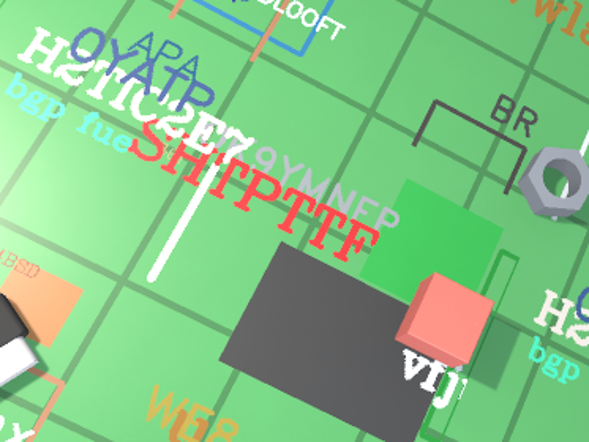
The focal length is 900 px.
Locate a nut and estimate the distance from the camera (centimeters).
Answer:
(572, 174), 36.6 centimeters

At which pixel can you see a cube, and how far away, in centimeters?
(444, 321), 32.9 centimeters

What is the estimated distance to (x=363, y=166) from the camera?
365mm

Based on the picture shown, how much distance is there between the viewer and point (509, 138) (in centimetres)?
37.4

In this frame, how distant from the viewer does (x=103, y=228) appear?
35.1 centimetres

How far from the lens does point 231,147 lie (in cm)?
36.2

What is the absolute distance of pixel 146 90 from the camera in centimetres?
36.4

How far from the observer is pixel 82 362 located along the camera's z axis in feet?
1.114
